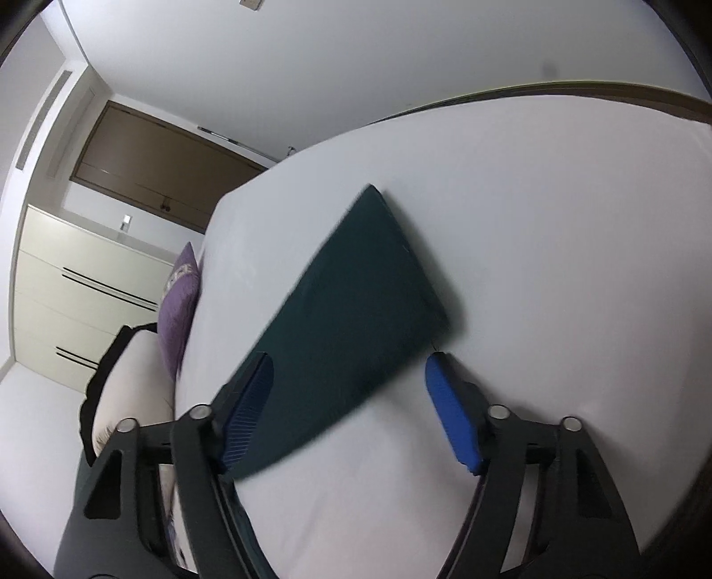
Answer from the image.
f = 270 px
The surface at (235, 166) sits 2.54 meters from the camera.
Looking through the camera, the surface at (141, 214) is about 2.18 meters away.
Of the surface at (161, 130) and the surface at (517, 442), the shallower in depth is the surface at (517, 442).
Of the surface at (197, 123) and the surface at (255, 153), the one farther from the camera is the surface at (255, 153).
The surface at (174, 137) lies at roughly 2.13 meters from the camera.
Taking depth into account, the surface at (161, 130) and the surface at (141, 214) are 0.93 meters apart.
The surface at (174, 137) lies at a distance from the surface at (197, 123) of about 0.31 meters.
